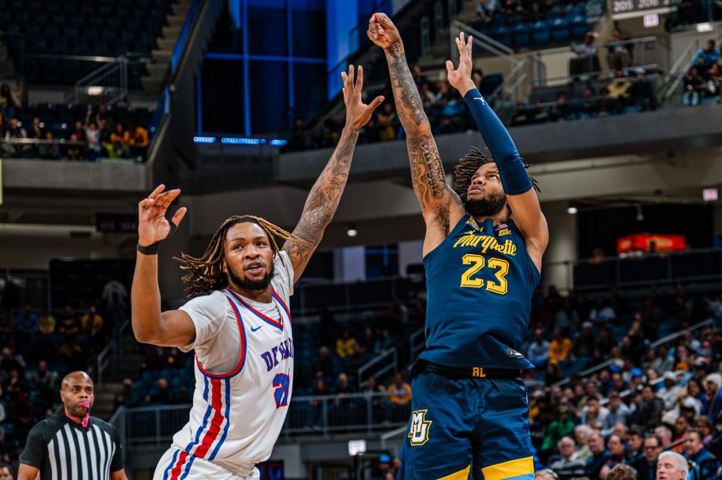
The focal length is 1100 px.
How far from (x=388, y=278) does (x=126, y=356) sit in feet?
22.0

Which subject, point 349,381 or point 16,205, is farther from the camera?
point 16,205

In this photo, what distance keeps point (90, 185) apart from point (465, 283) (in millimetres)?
17972

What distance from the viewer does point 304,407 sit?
63.8 feet

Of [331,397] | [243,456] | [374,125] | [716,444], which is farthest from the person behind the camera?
[374,125]

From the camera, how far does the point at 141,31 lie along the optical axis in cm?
2662

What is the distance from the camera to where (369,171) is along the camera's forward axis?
75.2 feet

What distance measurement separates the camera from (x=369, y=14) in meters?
31.6

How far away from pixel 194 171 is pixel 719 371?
16.0 meters

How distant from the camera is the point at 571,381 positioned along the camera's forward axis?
16.8 meters

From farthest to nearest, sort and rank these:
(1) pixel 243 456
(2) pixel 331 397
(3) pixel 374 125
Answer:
(3) pixel 374 125
(2) pixel 331 397
(1) pixel 243 456

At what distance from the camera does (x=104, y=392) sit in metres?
22.5

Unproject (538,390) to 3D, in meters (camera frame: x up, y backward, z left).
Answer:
(-2.38, -17.31, -2.81)

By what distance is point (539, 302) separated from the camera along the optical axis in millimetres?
22562

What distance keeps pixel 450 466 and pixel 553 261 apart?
22.0m

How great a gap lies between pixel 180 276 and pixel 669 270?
11183 millimetres

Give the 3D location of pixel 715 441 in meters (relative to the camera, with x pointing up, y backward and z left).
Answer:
(-2.15, -11.69, -3.77)

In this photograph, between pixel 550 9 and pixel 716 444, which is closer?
pixel 716 444

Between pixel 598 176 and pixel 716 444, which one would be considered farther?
pixel 598 176

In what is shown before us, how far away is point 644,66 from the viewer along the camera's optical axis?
2028 centimetres

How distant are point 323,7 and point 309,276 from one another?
8.38 meters

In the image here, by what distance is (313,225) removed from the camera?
571 cm

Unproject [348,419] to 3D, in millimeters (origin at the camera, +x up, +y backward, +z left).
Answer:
(-3130, -19109, 215)
